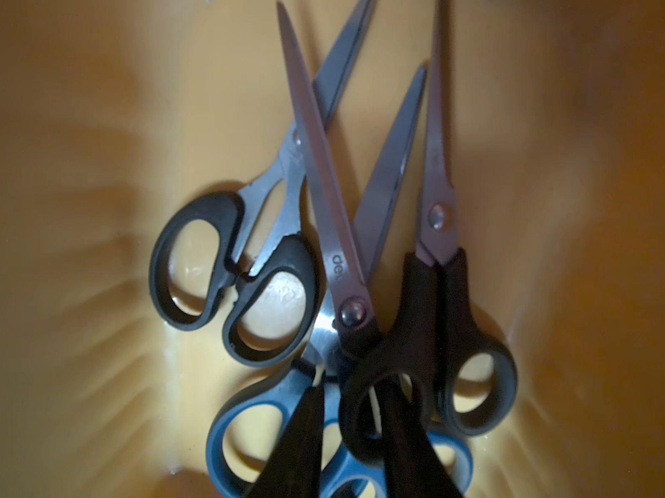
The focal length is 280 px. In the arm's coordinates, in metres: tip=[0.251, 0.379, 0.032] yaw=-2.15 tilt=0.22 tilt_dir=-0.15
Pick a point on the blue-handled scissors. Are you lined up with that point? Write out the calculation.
Blue-handled scissors: at (215, 435)
Spot straight below the gripper: (350, 405)
Gap right in the picture ≈ -0.055 m
Gap up in the picture ≈ -0.024 m
Picture right, in the arm's axes = (cos(yaw), sin(yaw)) = (cos(-2.15), sin(-2.15)) = (-0.547, -0.837)
Picture up, in the arm's axes = (-sin(yaw), cos(yaw)) = (0.837, -0.547)
Move = gap right × picture right + gap up × picture up = -0.055 × (-0.547, -0.837) + (-0.024) × (0.837, -0.547) = (0.010, 0.059) m
New position = tip + move = (0.251, 0.379) + (0.010, 0.059) = (0.261, 0.438) m
Distance to move = √(0.010² + 0.059²) = 0.060 m
Lined up (within 0.02 m)? 0.060 ≥ 0.02, so no
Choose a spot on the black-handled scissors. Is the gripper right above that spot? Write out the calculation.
Black-handled scissors: at (423, 301)
Spot straight below the gripper: (350, 405)
Gap right in the picture ≈ 0.022 m
Gap up in the picture ≈ 0.036 m
Picture right, in the arm's axes = (cos(yaw), sin(yaw)) = (cos(-2.15), sin(-2.15)) = (-0.547, -0.837)
Picture up, in the arm's axes = (-sin(yaw), cos(yaw)) = (0.837, -0.547)
Move = gap right × picture right + gap up × picture up = 0.022 × (-0.547, -0.837) + 0.036 × (0.837, -0.547) = (0.018, -0.038) m
New position = tip + move = (0.251, 0.379) + (0.018, -0.038) = (0.269, 0.341) m
Distance to move = √(0.018² + (-0.038)²) = 0.042 m
Lined up (within 0.02 m)? 0.042 ≥ 0.02, so no
